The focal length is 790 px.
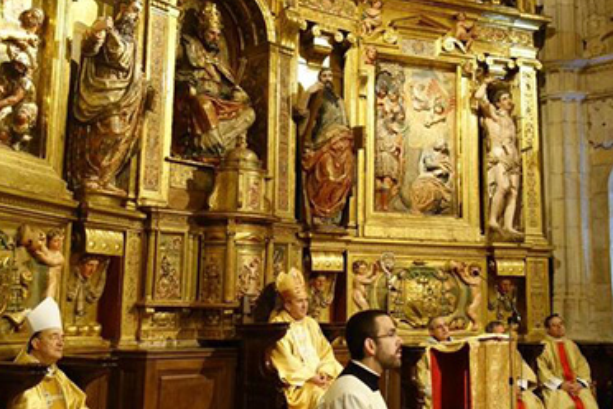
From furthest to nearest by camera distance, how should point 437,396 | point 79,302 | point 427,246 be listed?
point 427,246 > point 79,302 > point 437,396

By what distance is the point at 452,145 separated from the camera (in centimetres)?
1046

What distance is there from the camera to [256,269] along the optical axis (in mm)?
8294

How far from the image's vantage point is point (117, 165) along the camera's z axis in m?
7.33

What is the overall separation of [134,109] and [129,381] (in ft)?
7.84

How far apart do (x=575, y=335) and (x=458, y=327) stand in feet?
5.94

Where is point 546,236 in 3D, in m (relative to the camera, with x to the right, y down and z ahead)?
(3.37, 0.45, 10.93)

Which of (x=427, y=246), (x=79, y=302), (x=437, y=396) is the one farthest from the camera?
(x=427, y=246)

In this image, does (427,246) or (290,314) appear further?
(427,246)

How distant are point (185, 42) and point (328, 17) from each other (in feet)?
6.48

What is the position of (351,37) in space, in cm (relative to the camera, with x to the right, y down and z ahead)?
(57, -210, 993)

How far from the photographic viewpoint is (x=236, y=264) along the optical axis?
809 cm

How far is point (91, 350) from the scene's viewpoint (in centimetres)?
698

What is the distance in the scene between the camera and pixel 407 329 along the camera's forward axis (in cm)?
969

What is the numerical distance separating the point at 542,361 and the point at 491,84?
3.88 meters

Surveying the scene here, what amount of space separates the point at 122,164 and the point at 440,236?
170 inches

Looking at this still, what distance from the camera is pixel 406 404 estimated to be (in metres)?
8.56

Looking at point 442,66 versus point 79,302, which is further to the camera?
point 442,66

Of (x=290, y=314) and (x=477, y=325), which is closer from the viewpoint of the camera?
(x=290, y=314)

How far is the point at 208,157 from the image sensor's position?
8576 mm

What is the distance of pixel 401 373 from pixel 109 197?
368 centimetres

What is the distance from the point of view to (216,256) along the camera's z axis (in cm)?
810

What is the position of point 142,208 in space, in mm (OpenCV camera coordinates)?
(-1544, 37, 7723)
